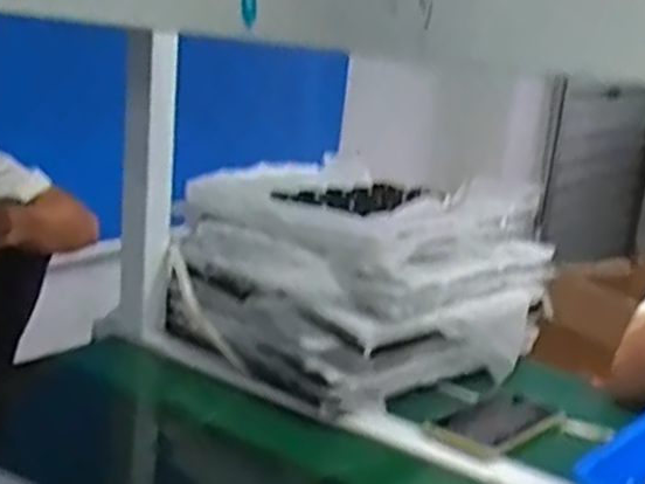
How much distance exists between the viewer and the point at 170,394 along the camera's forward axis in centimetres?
103.0

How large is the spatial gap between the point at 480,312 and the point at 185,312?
32.4 cm

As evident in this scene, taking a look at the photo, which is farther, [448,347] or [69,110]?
[69,110]

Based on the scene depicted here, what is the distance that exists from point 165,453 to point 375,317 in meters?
0.35

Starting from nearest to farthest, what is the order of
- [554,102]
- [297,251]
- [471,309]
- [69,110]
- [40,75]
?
[297,251] < [471,309] < [40,75] < [69,110] < [554,102]

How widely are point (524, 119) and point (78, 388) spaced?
2.02m

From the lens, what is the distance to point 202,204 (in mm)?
1024

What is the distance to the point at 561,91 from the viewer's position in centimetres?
286.4

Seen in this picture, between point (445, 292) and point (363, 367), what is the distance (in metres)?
0.11

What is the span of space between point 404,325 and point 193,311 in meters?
0.25

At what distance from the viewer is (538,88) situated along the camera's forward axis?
109.25 inches

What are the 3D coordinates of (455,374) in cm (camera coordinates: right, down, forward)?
(14.2, 14.3, 97.0)

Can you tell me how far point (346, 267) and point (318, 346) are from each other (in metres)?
0.10

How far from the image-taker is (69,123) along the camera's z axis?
4.341 ft

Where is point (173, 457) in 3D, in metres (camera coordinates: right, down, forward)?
(-0.177, 0.257, 1.060)

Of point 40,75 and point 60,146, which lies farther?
point 60,146

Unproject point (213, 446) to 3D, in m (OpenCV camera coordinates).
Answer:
(-0.128, 0.239, 1.047)

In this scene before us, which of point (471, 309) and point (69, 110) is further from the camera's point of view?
point (69, 110)

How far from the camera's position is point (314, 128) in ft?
6.13

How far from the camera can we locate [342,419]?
85.4 centimetres

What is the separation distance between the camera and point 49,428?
3.520 ft

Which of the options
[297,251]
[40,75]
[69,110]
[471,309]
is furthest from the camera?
[69,110]

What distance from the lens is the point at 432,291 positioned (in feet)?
2.89
